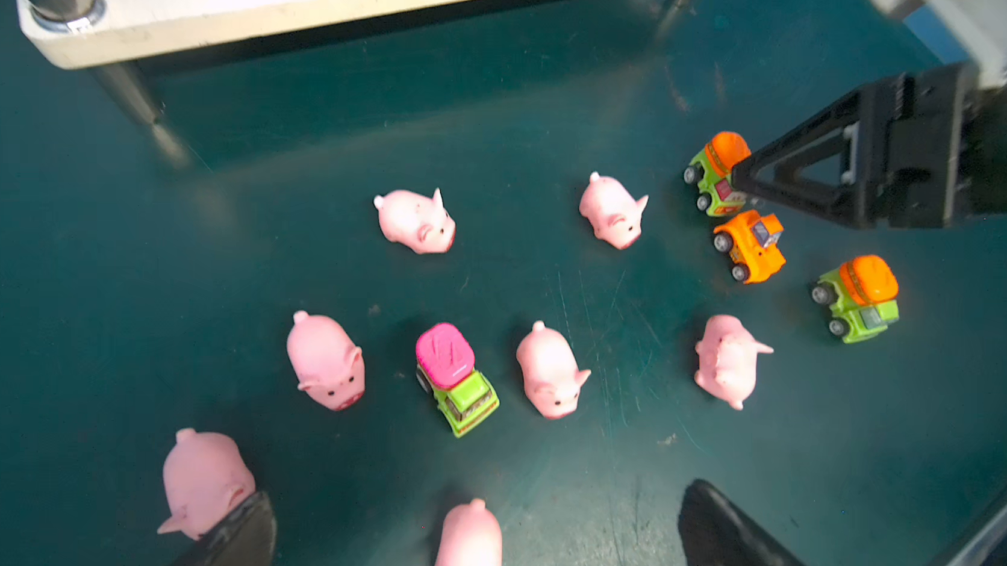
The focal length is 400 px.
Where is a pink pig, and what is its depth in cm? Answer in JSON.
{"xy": [725, 377], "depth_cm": 23.7}
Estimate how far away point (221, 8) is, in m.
0.215
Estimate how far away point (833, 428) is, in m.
0.263
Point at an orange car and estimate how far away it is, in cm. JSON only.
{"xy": [745, 236], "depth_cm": 27.8}
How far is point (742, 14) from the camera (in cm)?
39.9
